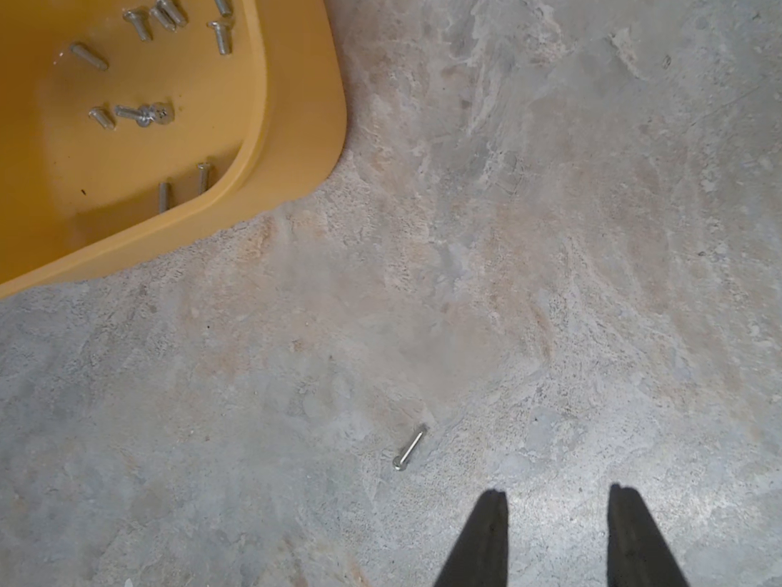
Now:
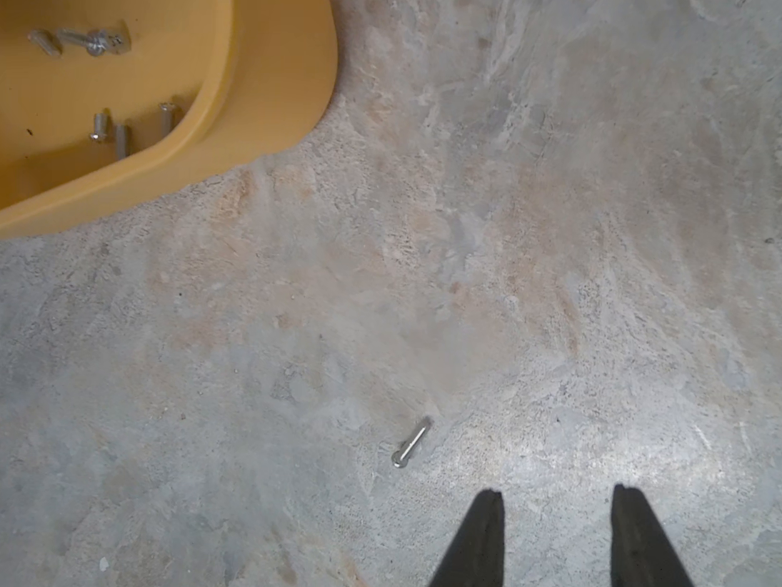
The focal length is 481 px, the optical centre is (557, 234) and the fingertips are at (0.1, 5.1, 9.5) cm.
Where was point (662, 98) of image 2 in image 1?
[609, 142]
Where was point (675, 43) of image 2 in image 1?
[618, 98]
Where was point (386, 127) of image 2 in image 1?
[386, 175]
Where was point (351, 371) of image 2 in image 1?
[357, 387]
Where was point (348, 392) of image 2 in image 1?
[355, 406]
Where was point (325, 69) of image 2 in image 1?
[337, 129]
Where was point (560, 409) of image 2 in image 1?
[537, 409]
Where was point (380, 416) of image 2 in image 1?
[382, 426]
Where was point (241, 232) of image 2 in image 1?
[263, 269]
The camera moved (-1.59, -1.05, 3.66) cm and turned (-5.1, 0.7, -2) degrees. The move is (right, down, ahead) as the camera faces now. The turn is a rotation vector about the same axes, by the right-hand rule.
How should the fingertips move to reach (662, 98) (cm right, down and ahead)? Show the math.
Match in image 1: (609, 142)
Lens distortion: small
Without the rotation = (609, 142) rotated by (5.1, -0.7, 2) degrees = (608, 99)
Shift in x = 608 - 662 = -54 px
Pixels from centre = 608 - 557 = 51 px
Depth = (focal length * move right - pixels from centre * move ahead) / shift = (481 * (-1.59) - 51 * 3.66) / (-54) = (-764.79 - 186.66) / (-54) = -951.45 / (-54) = 17.6 cm
Right of the camera: about 3.8 cm
Down from the camera: about -4.6 cm
From the fingertips = (right, down, depth) - fingertips = (3.8, -4.6, 17.6) - (0.1, 5.1, 9.5) = (3.7, -9.7, 8.1) cm
Between the fingers? no
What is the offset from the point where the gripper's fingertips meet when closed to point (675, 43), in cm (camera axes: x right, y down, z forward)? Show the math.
Match in image 1: (618, 98)
Lens distortion: small
Without the rotation = (618, 98) rotated by (5.1, -0.7, 2) degrees = (619, 53)
Shift in x = 619 - 675 = -56 px
Pixels from centre = 619 - 557 = 62 px
Depth = (focal length * move right - pixels from centre * move ahead) / shift = (481 * (-1.59) - 62 * 3.66) / (-56) = (-764.79 - 226.92) / (-56) = -991.71 / (-56) = 17.7 cm
Right of the camera: about 4.4 cm
Down from the camera: about -6.6 cm
From the fingertips = (right, down, depth) - fingertips = (4.4, -6.6, 17.7) - (0.1, 5.1, 9.5) = (4.3, -11.7, 8.2) cm
Between the fingers? no
